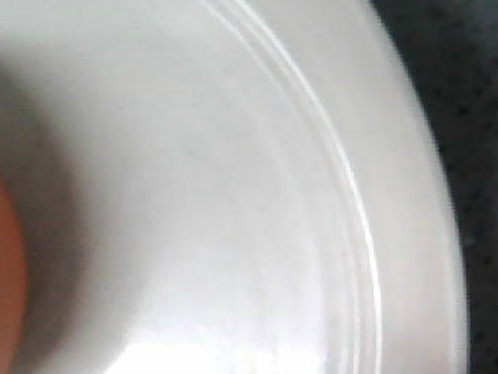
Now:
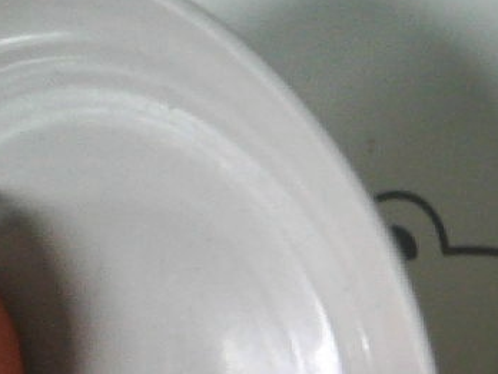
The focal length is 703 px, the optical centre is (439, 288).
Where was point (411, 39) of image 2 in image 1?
out of view
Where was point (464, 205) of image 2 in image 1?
out of view
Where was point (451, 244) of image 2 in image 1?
out of view
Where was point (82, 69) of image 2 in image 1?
out of view
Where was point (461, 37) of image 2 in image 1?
out of view
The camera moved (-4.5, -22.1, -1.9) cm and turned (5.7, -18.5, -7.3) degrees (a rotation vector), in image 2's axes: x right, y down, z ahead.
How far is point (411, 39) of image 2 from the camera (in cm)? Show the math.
In image 1: out of view, so can't triangulate
Estimated depth ≈ 20.2 cm
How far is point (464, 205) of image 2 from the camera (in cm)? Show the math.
In image 1: out of view, so can't triangulate
Estimated depth ≈ 19.2 cm
